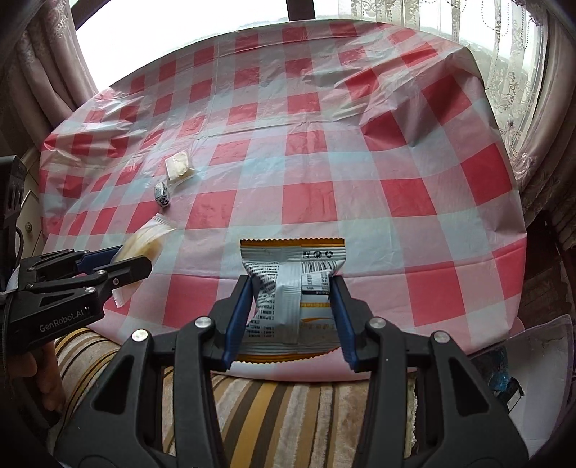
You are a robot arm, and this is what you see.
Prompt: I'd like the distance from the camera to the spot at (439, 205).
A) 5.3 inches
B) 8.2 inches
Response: B

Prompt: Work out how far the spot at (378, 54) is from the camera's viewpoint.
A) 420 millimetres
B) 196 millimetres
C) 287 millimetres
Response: C

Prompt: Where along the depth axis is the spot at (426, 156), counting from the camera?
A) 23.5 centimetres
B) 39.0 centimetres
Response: A

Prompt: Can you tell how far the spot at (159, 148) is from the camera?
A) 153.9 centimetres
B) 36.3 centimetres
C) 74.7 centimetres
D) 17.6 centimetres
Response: B

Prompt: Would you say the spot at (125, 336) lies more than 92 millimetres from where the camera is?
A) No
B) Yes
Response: B

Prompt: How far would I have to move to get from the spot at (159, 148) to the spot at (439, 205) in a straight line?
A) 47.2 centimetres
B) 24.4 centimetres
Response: A

